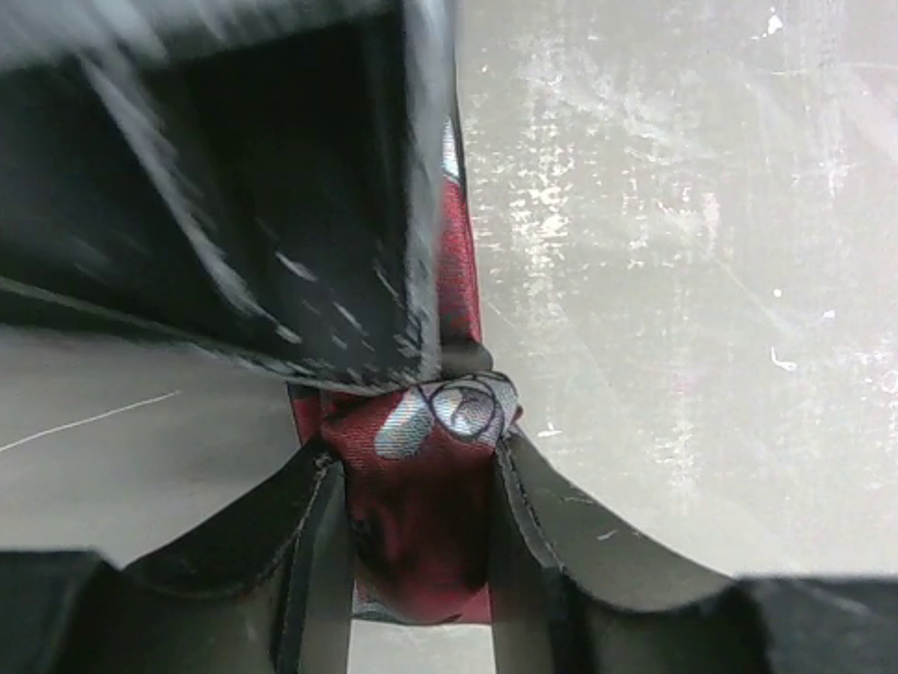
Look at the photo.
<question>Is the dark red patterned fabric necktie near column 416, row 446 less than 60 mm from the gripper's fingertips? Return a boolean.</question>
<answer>true</answer>
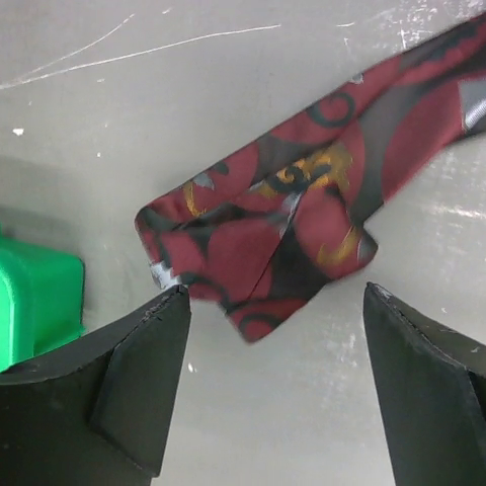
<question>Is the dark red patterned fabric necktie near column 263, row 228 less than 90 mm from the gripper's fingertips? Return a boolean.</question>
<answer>true</answer>
